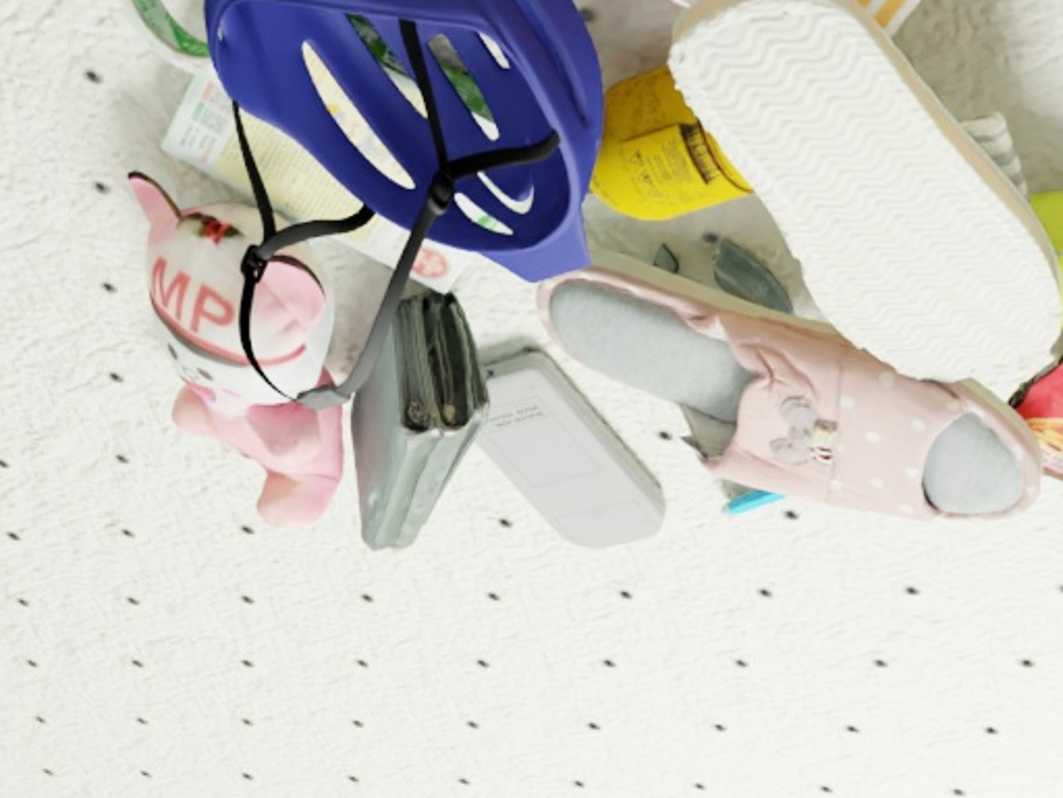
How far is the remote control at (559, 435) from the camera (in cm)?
110.8
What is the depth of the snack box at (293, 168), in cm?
96.1
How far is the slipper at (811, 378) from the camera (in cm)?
94.4
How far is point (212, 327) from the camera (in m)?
0.992
